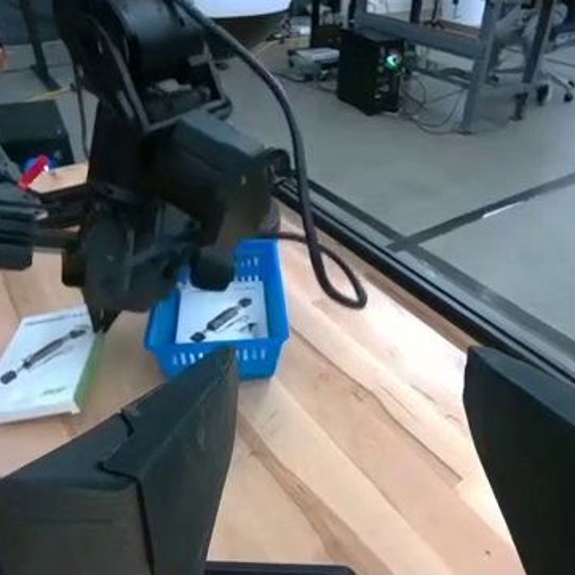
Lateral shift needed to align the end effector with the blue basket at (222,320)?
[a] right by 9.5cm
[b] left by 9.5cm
b
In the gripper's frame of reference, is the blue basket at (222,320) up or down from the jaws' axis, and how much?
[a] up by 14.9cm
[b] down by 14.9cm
b
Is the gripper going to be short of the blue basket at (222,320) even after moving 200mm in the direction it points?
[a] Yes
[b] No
a
